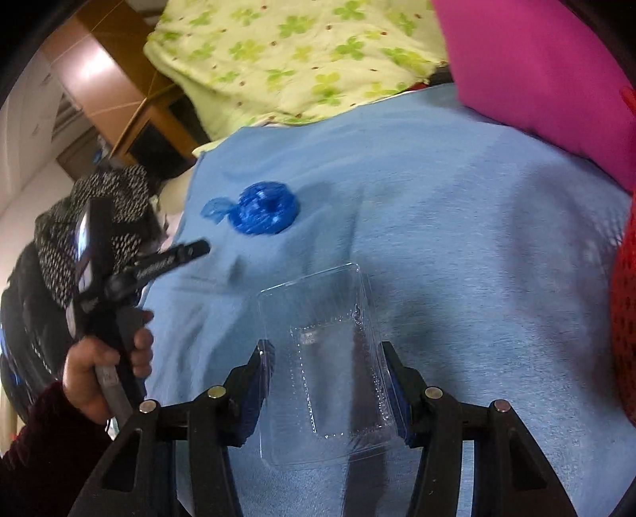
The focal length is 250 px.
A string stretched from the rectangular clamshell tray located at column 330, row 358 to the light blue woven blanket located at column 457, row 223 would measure 150 millimetres.
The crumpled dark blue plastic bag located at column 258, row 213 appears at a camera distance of 270 millimetres.
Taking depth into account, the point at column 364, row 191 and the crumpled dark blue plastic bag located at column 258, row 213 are 123 millimetres apart.
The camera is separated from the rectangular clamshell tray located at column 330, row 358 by 142 millimetres.
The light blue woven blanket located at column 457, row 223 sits 180 millimetres from the camera.
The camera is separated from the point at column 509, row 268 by 138 millimetres.
